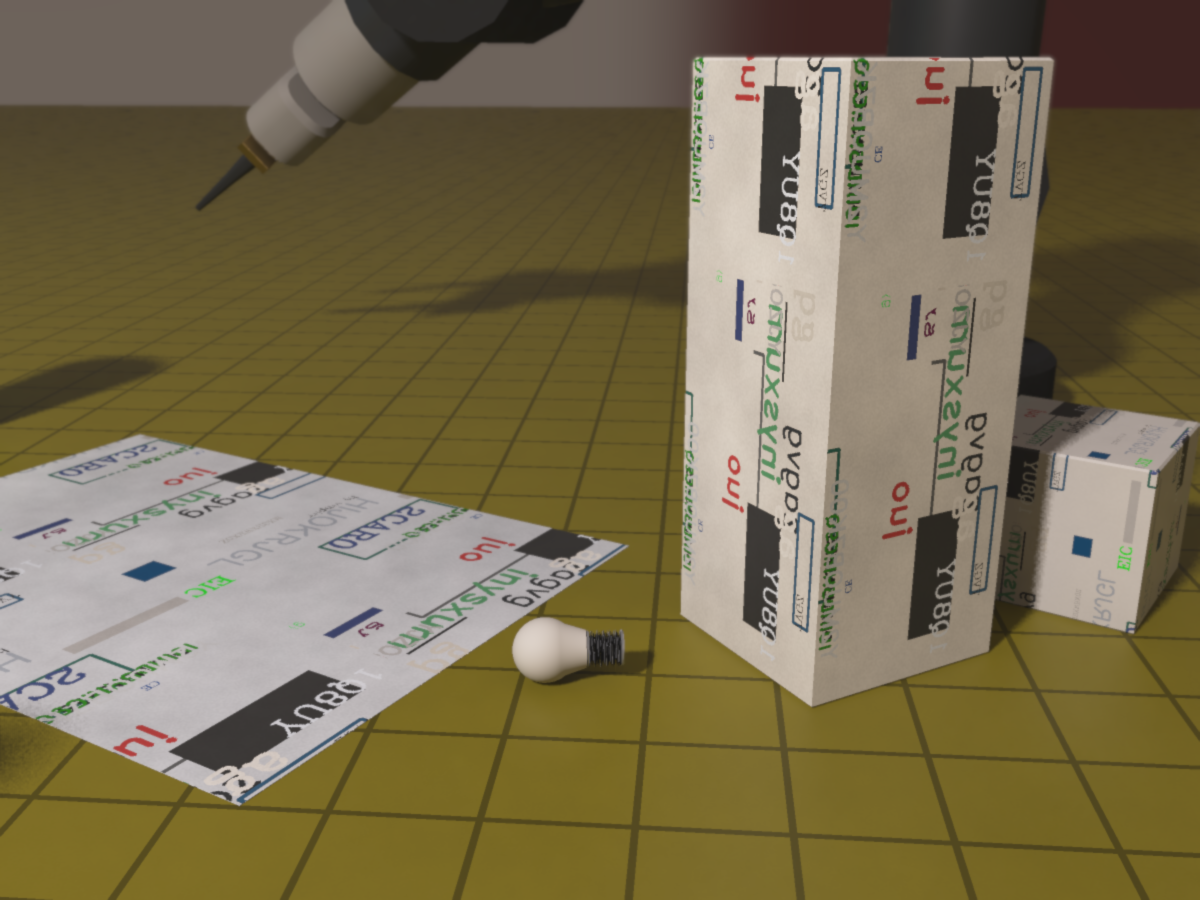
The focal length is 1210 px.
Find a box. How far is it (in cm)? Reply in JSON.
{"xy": [854, 356], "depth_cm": 34.1}
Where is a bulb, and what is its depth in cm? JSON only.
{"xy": [563, 649], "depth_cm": 37.8}
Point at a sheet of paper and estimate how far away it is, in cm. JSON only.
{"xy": [244, 603], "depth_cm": 44.2}
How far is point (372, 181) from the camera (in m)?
1.930
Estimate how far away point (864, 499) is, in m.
0.358
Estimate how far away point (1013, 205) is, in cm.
35.5
